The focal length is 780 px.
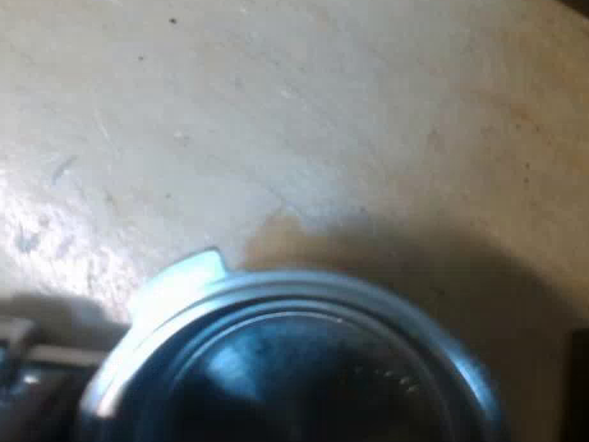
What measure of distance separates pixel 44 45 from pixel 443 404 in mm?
91

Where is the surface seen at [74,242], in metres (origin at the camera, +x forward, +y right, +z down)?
(0.141, -0.039, 0.004)

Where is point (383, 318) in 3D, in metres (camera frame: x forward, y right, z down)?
(0.111, 0.013, 0.014)

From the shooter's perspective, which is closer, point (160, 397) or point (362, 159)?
point (160, 397)

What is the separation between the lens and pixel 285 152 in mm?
135

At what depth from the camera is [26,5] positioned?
139 millimetres

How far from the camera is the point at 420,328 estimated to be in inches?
4.24

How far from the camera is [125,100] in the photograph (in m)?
0.138

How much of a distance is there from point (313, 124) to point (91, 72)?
1.58 inches

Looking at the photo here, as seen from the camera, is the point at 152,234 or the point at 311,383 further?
the point at 152,234

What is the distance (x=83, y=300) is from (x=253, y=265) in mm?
31

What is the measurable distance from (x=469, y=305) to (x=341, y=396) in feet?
0.100

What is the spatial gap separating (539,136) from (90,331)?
0.085 meters

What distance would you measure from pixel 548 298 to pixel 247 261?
52 millimetres

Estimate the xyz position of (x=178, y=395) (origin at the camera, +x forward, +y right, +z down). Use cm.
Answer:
(11.2, -1.7, 2.5)

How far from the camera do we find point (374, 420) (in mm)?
116

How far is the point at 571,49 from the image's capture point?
0.421 ft

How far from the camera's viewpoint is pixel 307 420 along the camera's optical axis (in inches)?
4.59

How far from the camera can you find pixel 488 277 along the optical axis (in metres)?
0.132

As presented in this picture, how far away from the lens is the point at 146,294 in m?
0.138

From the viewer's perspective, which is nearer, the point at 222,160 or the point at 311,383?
the point at 311,383
